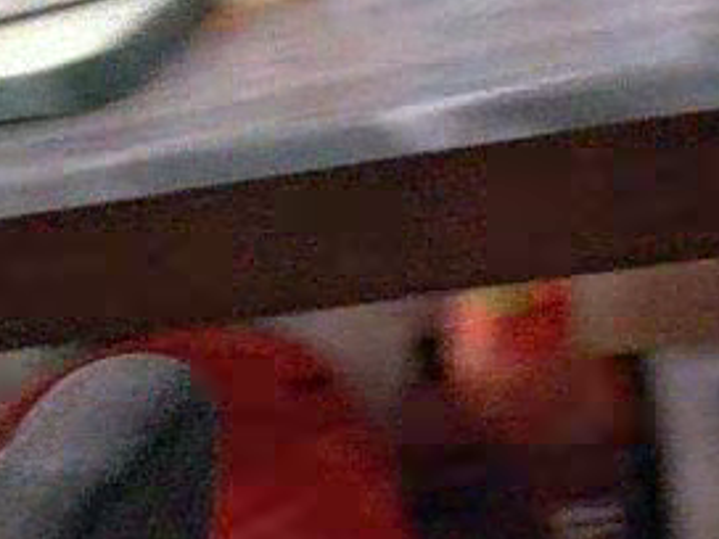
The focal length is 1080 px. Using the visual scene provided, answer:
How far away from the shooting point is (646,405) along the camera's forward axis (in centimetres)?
103.4

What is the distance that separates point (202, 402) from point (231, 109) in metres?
0.371

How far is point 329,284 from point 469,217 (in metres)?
0.066

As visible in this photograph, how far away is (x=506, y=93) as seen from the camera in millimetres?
400

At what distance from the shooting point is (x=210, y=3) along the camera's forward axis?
63.4 cm

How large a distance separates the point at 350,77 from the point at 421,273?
0.312 feet

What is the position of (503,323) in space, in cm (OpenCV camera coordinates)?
(14.1, 5.3, 102.9)

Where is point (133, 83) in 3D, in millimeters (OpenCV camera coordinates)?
(-102, -85, 515)

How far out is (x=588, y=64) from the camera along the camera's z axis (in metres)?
0.407

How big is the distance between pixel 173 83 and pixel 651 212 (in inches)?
9.28

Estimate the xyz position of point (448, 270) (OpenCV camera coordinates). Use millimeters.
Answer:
(35, 1, 421)

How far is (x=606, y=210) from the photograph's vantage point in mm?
396

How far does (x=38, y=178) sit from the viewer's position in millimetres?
434

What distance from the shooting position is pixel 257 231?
42.3 centimetres

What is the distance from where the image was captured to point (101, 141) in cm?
45.5

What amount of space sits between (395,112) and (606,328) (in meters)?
0.610

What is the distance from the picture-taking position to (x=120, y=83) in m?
0.504

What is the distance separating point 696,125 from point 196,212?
0.623 feet
